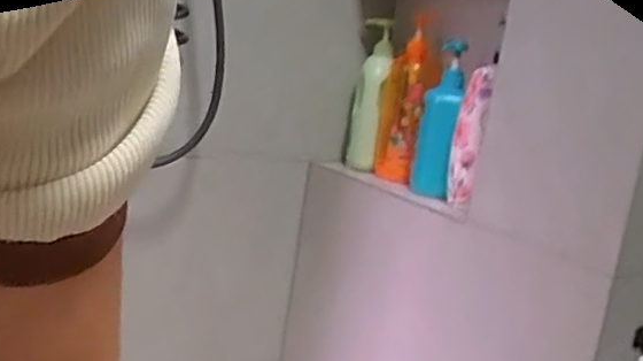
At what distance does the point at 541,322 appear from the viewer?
0.881 m

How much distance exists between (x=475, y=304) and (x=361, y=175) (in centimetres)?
31.4

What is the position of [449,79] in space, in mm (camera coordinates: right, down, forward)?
(189, -148, 1057)

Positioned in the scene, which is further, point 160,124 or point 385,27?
point 385,27

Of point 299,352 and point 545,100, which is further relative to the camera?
point 299,352

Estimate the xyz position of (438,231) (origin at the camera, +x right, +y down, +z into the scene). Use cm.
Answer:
(17.2, 7.5, 105.3)

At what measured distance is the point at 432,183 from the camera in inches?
41.90

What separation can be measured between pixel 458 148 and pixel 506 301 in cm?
22.0

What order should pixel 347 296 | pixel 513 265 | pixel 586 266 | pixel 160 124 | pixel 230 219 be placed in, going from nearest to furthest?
pixel 160 124
pixel 586 266
pixel 513 265
pixel 347 296
pixel 230 219

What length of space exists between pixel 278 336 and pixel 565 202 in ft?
2.044

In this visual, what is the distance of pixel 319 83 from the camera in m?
1.257

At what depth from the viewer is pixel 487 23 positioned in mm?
1017

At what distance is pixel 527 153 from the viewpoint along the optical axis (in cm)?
88.4

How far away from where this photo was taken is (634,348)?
2.823 feet

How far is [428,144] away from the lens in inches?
42.16

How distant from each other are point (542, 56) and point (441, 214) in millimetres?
301

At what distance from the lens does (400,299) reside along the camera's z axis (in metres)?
1.104

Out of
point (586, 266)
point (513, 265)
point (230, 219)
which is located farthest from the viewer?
point (230, 219)

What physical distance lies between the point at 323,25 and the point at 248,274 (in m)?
0.462

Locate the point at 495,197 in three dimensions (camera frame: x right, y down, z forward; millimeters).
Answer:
(229, 22, 942)

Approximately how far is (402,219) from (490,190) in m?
0.204

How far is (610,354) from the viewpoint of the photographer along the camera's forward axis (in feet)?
2.850
